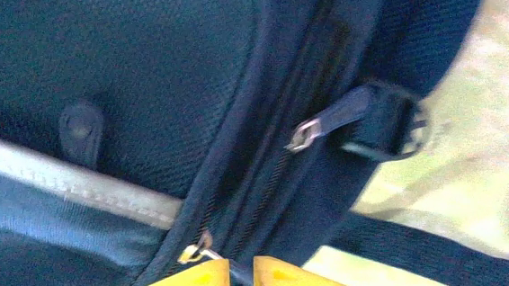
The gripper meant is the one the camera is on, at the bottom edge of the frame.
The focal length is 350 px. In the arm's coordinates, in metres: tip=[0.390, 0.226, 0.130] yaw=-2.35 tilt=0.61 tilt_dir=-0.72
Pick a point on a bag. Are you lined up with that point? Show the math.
Bag: pixel (124, 29)
Where the gripper would land, going straight down: (246, 248)
Error right in the image ≈ -0.038 m
Error up in the image ≈ 0.075 m
Image right, in the arm's axes = (cos(yaw), sin(yaw)) = (cos(-2.35), sin(-2.35)) = (-0.703, -0.711)
Image up, in the arm's axes = (-sin(yaw), cos(yaw)) = (0.711, -0.703)
Move = error right · image right + error up · image up = -0.038 · (-0.703, -0.711) + 0.075 · (0.711, -0.703) = (0.080, -0.026) m
Target = tip + move = (0.390, 0.226) + (0.080, -0.026) = (0.470, 0.200) m
Distance to move = √(0.080² + (-0.026)²) = 0.084 m
Lined up (within 0.02 m)? 0.084 ≥ 0.02, so no
